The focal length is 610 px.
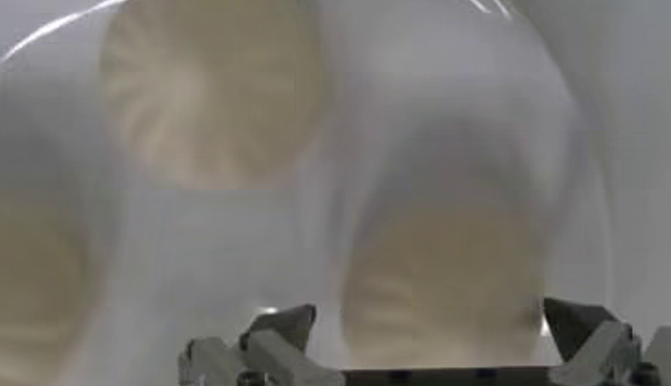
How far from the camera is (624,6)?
0.25m

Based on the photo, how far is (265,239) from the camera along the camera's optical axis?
0.819 ft

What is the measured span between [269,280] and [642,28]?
7.72 inches

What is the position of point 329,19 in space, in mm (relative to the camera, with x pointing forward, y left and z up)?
(239, 2, 68)

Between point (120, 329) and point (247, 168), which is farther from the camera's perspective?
point (120, 329)

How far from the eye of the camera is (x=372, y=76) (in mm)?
243

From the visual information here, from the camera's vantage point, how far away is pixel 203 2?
0.21m

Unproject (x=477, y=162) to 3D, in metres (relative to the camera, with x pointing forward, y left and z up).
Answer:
(0.244, -0.059, 0.013)

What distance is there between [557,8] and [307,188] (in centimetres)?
13.3

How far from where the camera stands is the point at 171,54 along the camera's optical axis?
21.4 centimetres

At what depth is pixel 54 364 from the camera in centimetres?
22.2

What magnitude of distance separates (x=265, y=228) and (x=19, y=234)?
0.286 ft

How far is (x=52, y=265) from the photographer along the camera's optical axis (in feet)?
0.76

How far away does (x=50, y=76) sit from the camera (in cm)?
23.8

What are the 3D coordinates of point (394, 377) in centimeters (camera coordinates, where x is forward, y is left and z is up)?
(16.4, -1.6, -5.0)

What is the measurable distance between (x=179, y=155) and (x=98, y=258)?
0.188ft

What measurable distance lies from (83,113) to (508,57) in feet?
0.54

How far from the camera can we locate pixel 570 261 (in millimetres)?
242

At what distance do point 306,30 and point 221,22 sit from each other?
0.099 feet

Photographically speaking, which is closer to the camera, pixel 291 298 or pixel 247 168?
pixel 247 168
